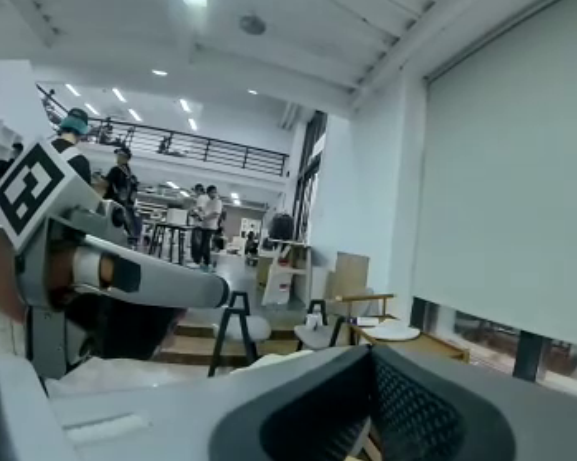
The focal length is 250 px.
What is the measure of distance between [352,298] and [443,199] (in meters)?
0.934

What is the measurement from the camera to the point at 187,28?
6.905 feet

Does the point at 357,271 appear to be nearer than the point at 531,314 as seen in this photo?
No

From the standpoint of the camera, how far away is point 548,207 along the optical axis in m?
0.738

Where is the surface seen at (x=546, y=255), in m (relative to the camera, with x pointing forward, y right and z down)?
(0.730, 1.133, 0.132)

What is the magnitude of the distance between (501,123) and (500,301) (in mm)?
1055

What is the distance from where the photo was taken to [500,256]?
99.3 centimetres

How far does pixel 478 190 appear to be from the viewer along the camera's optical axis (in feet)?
3.877

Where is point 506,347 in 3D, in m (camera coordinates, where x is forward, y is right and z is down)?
(0.992, 1.187, 0.716)

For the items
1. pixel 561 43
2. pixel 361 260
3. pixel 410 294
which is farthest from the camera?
pixel 361 260

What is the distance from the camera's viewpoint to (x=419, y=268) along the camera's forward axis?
166.9cm

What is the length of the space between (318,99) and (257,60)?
865 millimetres

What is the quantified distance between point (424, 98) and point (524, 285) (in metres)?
1.751

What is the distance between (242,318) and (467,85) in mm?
2239

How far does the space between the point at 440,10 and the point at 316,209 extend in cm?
308.1

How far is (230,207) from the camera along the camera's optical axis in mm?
6619

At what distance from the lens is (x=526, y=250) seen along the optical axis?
0.839 metres

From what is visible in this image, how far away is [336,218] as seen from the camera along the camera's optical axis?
9.801 ft

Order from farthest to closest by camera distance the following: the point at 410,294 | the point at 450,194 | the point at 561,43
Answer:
1. the point at 410,294
2. the point at 450,194
3. the point at 561,43

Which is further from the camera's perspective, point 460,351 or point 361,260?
point 361,260

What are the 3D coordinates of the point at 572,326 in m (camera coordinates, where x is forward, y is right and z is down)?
(0.558, 1.116, 0.434)

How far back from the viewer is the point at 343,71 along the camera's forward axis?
2519 mm

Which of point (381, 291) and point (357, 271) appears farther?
point (357, 271)
